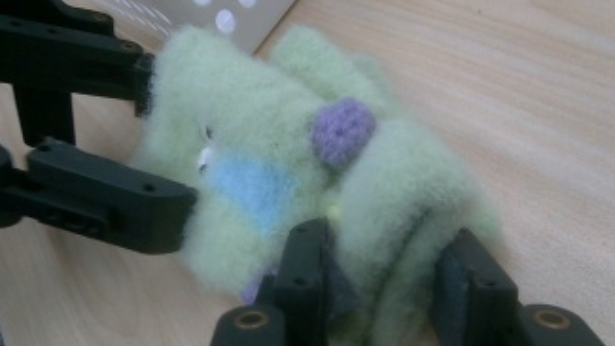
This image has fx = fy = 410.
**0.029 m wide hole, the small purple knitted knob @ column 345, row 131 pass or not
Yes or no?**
yes

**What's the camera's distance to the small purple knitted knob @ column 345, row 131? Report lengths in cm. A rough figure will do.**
In camera coordinates, the small purple knitted knob @ column 345, row 131 has a depth of 9 cm.

